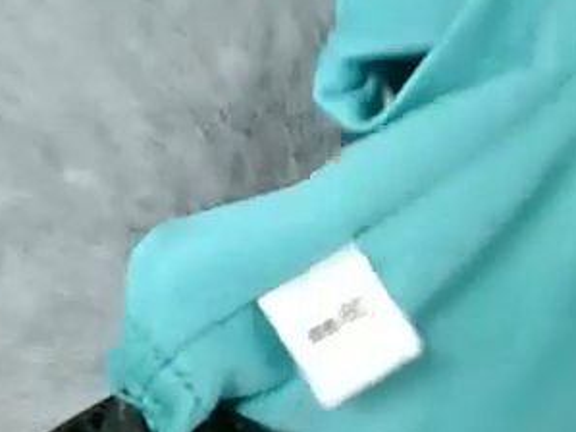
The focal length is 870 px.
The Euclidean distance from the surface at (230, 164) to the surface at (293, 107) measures 0.6 inches.
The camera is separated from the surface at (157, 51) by 6.2 inches.
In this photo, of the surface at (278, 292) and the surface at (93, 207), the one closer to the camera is the surface at (278, 292).
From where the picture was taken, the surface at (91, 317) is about 6.3 inches away.
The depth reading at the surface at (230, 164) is 6.3 inches.
